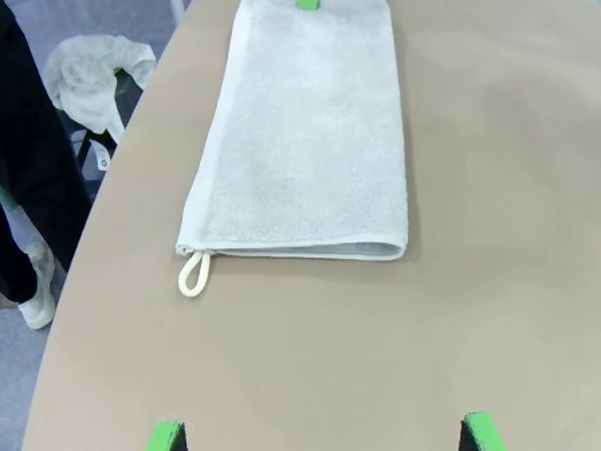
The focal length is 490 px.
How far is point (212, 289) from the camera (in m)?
0.352
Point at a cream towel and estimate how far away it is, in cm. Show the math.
Pixel: (305, 126)
Opposite edges: (205, 143), (403, 132)
Span in the image = √((403 - 205)² + (143 - 132)²) = 198 px
True span ≈ 18.0 cm
Distance from the camera = focal length × true span / span in the image = 490 × 18.0 / 198 = 44.5 cm
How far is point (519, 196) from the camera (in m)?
0.385
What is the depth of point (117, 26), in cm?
145.4
